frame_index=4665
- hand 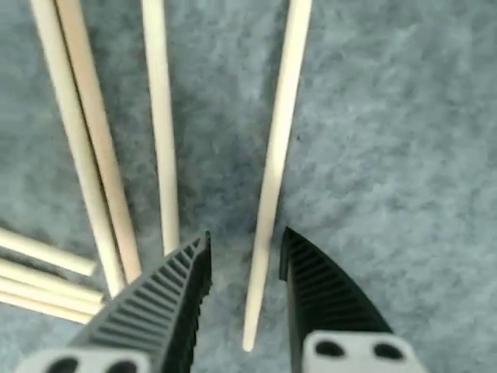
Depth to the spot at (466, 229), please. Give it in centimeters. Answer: approx. 13.2 centimeters
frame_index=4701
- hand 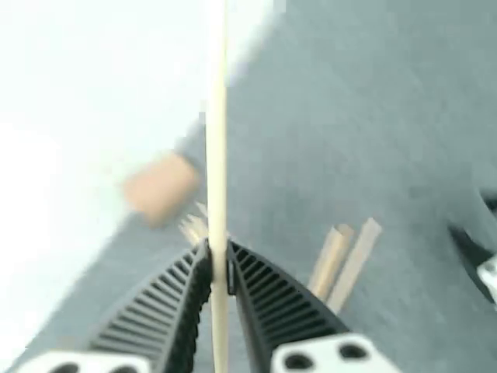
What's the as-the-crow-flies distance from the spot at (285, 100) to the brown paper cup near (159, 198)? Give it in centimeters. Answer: approx. 19.0 centimeters
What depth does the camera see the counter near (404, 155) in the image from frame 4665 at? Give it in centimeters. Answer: approx. 11.5 centimeters
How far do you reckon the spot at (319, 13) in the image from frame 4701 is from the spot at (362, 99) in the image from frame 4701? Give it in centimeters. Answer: approx. 15.1 centimeters
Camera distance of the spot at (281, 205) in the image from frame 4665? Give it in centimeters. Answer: approx. 12.5 centimeters
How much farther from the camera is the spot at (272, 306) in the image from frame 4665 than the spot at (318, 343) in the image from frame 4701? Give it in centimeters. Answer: 8.3 centimeters
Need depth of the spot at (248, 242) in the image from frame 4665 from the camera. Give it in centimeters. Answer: approx. 13.8 centimeters
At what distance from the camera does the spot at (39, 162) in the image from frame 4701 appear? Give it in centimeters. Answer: approx. 40.3 centimeters
